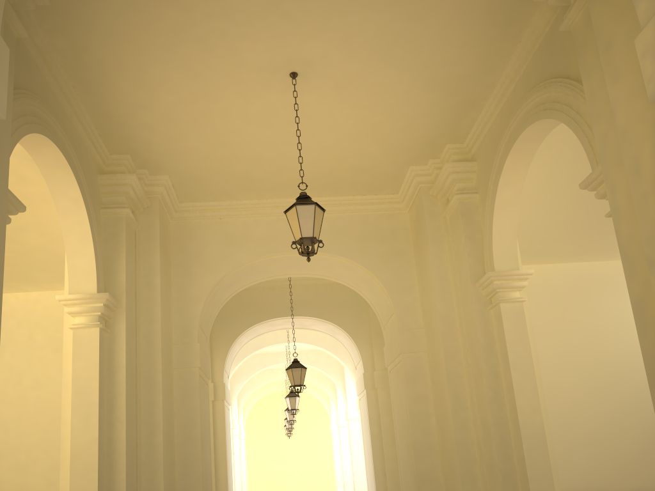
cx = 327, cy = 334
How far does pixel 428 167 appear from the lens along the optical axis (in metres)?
9.60

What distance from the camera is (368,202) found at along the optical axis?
34.7 ft

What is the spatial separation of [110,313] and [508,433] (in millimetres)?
5924

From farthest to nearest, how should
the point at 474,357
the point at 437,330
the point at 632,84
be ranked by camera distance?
the point at 437,330, the point at 474,357, the point at 632,84

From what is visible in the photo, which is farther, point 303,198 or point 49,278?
point 49,278

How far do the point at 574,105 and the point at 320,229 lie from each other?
3.02m

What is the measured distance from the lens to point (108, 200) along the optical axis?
27.8ft

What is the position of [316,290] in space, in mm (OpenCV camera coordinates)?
(-299, -1182, 14950)

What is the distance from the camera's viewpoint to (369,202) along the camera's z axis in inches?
416

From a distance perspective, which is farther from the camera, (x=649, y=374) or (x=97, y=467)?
(x=97, y=467)

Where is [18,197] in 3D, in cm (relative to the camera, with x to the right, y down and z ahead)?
(-536, -239, 972)

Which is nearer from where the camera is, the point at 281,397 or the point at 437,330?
the point at 437,330

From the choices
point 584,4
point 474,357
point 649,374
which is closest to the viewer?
point 649,374

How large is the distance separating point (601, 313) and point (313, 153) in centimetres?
1039

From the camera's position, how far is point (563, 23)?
5429mm

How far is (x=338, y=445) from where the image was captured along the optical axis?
30494 millimetres

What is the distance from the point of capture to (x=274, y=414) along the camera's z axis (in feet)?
118

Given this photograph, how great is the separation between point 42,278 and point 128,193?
20.9 ft

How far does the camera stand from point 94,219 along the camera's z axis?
25.6 ft

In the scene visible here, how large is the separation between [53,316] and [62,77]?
8.80m

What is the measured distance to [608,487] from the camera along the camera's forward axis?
14.3 metres

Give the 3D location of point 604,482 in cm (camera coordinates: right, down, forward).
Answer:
(708, 378, 1433)

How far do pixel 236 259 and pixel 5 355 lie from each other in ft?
24.8
